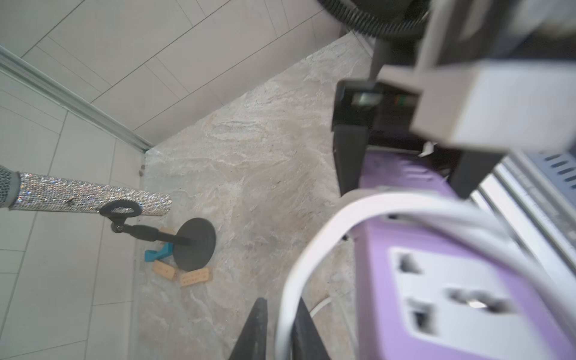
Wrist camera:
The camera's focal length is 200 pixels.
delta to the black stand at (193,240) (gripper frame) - Left 19.8 cm, then down 21.9 cm, then forward 29.8 cm.
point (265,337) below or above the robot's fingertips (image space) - Below.
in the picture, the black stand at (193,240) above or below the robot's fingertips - Above.
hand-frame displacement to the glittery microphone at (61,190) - Left 26.3 cm, then down 2.2 cm, then forward 15.3 cm.
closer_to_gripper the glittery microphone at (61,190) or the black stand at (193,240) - The glittery microphone.
